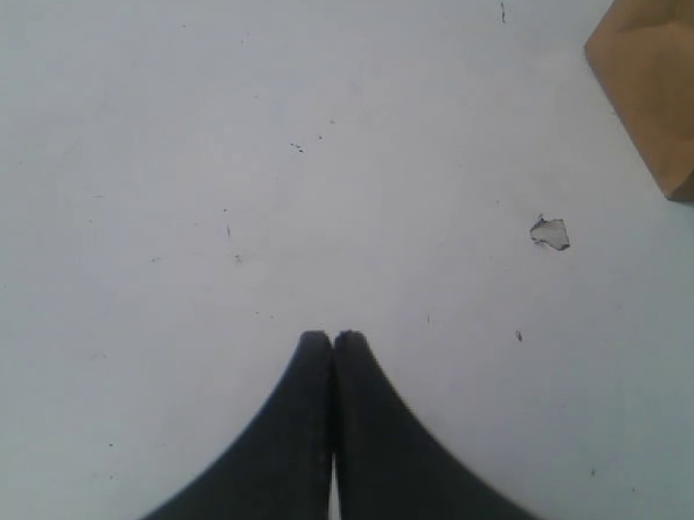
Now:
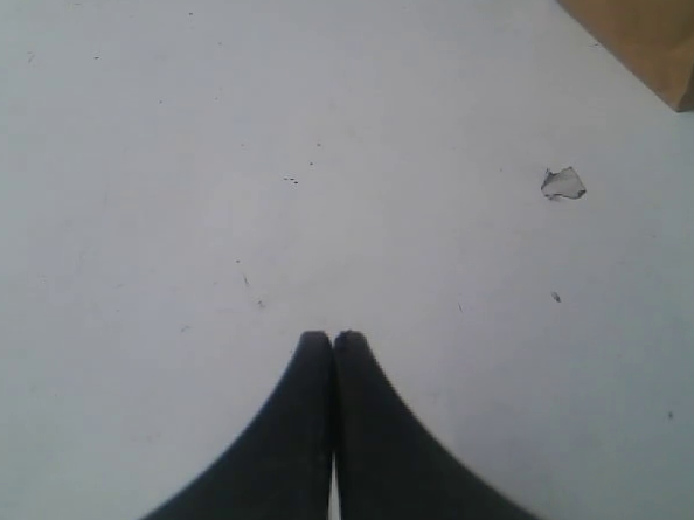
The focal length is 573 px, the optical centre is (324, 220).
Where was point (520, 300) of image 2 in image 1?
[485, 329]
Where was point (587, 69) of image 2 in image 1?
[598, 134]
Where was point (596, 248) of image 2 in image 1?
[565, 302]
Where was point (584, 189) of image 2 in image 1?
[568, 244]
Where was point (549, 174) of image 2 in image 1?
[541, 220]
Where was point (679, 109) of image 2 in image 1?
[670, 197]
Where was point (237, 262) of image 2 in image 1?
[224, 211]
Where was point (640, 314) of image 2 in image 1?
[590, 374]
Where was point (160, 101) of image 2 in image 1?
[184, 26]
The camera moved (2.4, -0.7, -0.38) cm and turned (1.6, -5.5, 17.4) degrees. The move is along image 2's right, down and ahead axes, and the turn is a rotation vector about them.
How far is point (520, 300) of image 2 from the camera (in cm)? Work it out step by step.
Match in image 1: (485, 329)
Lens distortion: small
Corrected for the turn = (485, 329) rotated by (-1.6, 5.5, -17.4) degrees = (575, 286)
Parallax in x = 575 - 520 = 55 px
Pixels from centre = 575 - 324 = 251 px
Depth = (focal length × move right - pixels from centre × move ahead) / parallax = (573 × 2.4 - 251 × (-0.38)) / 55 = (1375.2 - (-95.38)) / 55 = 1470.58 / 55 = 26.7 cm
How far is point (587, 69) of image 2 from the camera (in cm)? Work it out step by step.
Match in image 1: (598, 134)
Lens distortion: small
Corrected for the turn = (598, 134) rotated by (-1.6, 5.5, -17.4) degrees = (628, 56)
Parallax in x = 628 - 587 = 41 px
Pixels from centre = 628 - 324 = 304 px
Depth = (focal length × move right - pixels from centre × move ahead) / parallax = (573 × 2.4 - 304 × (-0.38)) / 41 = (1375.2 - (-115.52)) / 41 = 1490.72 / 41 = 36.4 cm
